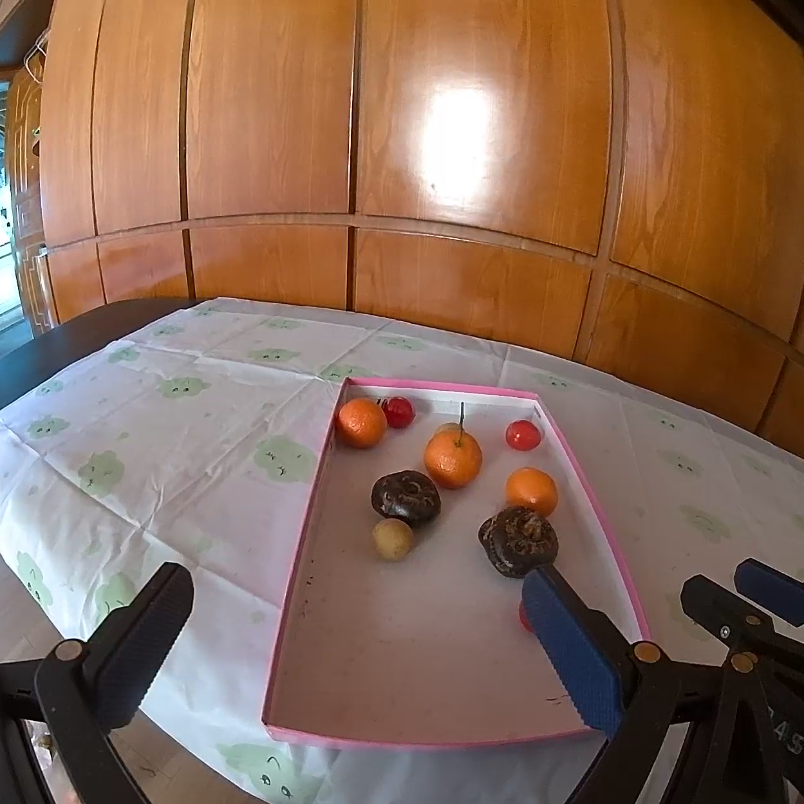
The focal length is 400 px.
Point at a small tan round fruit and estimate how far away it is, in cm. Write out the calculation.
Position in the image: (393, 539)
Edge pixels: (389, 519), (399, 560)
Size in the image = sqrt((399 - 389)**2 + (560 - 519)**2) = 42 px
Real size ~ 2.4 cm
Depth = focal length * real size / size in the image = 400 * 2.4 / 42 = 22.9 cm
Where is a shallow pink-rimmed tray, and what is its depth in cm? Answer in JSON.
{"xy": [418, 652], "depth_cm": 17.9}
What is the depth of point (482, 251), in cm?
49.5
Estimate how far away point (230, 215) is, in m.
0.613
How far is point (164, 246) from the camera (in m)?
0.703
